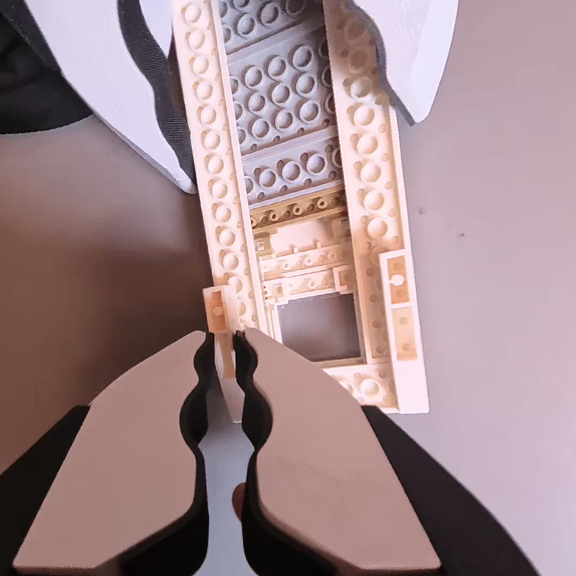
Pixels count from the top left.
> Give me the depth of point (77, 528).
58 mm
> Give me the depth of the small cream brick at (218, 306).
143 mm
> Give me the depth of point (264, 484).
72 mm
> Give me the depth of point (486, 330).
145 mm
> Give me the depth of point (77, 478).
68 mm
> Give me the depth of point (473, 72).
149 mm
